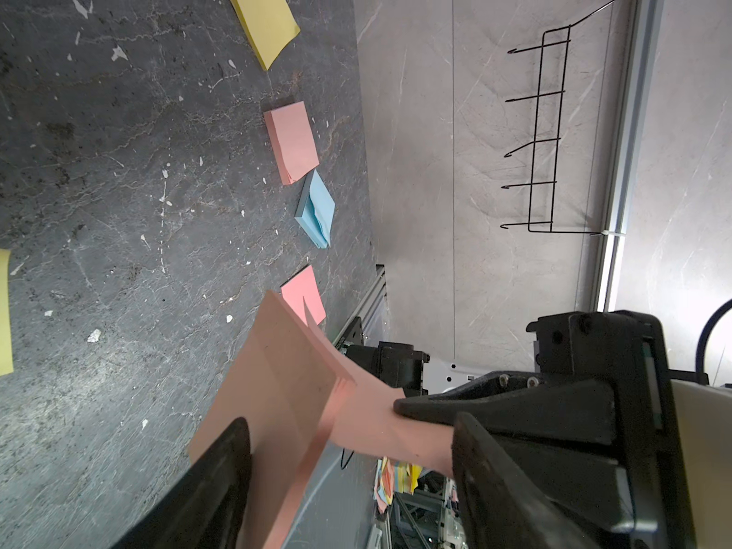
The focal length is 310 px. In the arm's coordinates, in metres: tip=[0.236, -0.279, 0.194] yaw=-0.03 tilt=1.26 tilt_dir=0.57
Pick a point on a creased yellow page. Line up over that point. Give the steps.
Creased yellow page: pixel (269, 25)
Going straight down, the gripper lands at: (37, 380)
Error right in the image ≈ 0.156 m
Error up in the image ≈ 0.306 m
Image right, in the arm's axes = (cos(yaw), sin(yaw)) = (cos(-0.03), sin(-0.03)) = (1.000, -0.030)
Image up, in the arm's axes = (-sin(yaw), cos(yaw)) = (0.030, 1.000)
Move = error right × image right + error up × image up = 0.156 × (1.000, -0.030) + 0.306 × (0.030, 1.000) = (0.165, 0.301) m
New position = tip + move = (0.236, -0.279) + (0.165, 0.301) = (0.401, 0.022) m
Length of the move = √(0.165² + 0.301²) = 0.343 m
Lined up before the move (within 0.02 m)? 0.343 ≥ 0.02, so no
